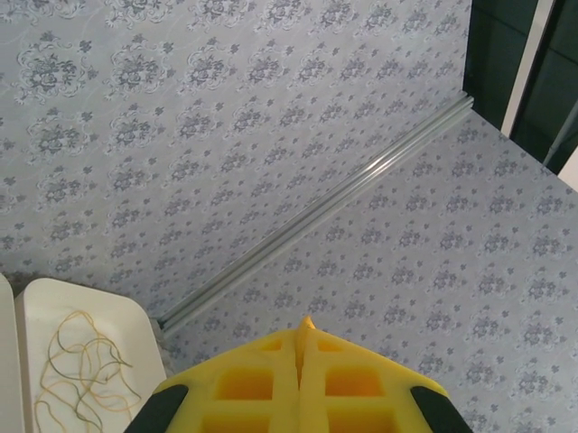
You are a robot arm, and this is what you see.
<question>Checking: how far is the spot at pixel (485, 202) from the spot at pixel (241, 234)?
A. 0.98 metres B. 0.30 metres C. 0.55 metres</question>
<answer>C</answer>
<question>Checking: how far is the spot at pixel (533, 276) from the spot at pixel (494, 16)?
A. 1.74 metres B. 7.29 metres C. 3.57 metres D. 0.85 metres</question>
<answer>C</answer>
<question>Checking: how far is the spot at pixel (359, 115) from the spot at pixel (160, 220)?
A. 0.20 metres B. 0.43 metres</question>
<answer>B</answer>
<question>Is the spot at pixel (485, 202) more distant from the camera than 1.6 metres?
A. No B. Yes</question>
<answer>A</answer>
